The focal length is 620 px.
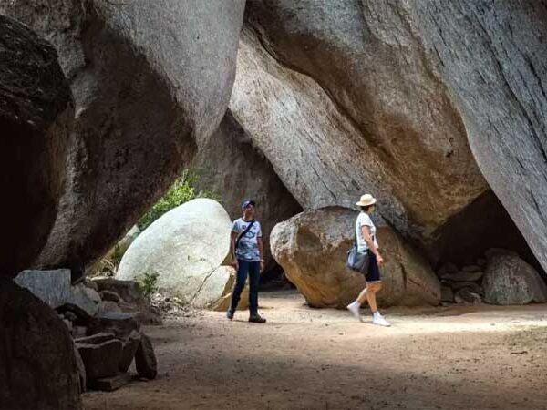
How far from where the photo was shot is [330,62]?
9.48 m

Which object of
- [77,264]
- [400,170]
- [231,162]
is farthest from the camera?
[231,162]

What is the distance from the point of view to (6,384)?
2.24m

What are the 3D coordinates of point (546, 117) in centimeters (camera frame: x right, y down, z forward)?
(178, -57, 404)

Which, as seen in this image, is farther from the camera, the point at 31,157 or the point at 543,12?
the point at 543,12

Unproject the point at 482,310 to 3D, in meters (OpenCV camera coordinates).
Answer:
(3.42, 1.72, 10.08)

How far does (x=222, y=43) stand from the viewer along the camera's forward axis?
7.02m

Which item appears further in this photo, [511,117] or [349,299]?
[349,299]

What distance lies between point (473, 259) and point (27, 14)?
31.6 feet

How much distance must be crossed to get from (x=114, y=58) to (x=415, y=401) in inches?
143

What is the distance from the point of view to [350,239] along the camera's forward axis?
408 inches

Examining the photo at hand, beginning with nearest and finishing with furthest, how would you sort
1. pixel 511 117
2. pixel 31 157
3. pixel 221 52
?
pixel 31 157
pixel 511 117
pixel 221 52

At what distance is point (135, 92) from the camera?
17.9 ft

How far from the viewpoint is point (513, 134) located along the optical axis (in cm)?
468

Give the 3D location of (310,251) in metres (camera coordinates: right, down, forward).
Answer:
(0.63, 0.79, 10.59)

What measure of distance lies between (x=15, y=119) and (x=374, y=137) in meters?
8.52

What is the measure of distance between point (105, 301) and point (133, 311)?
42cm

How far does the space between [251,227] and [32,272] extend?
4.02 meters

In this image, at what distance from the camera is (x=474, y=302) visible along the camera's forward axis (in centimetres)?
1108

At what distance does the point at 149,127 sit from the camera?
576 centimetres

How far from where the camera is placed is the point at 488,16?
14.8ft

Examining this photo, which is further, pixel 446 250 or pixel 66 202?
pixel 446 250

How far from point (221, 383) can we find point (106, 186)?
6.99 ft
